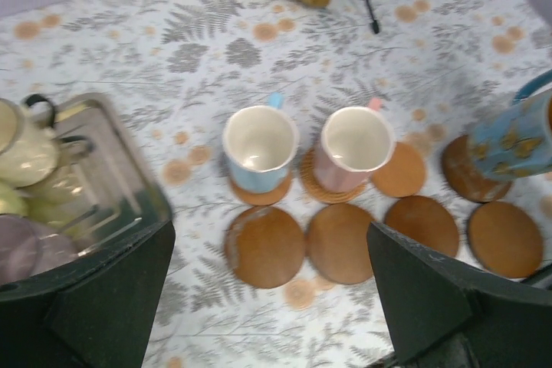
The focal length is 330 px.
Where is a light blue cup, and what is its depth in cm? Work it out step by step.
Position in the image: (260, 130)
Edge pixels: (228, 162), (297, 130)
Apparent size = sqrt((297 - 228)^2 + (162 - 130)^2) = 76 px
Real size ≈ 8.5 cm
Distance = focal length * real size / apparent size = 330 * 8.5 / 76 = 36.9 cm
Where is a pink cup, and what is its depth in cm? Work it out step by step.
Position in the image: (355, 147)
Edge pixels: (337, 111), (364, 180)
Apparent size = sqrt((364 - 337)^2 + (180 - 111)^2) = 74 px
Real size ≈ 8.6 cm
Distance = focal length * real size / apparent size = 330 * 8.6 / 74 = 38.4 cm
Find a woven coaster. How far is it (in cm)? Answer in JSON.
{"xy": [328, 197], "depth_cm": 46.9}
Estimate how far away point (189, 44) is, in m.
0.544
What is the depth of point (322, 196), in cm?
46.8
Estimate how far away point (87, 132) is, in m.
0.480
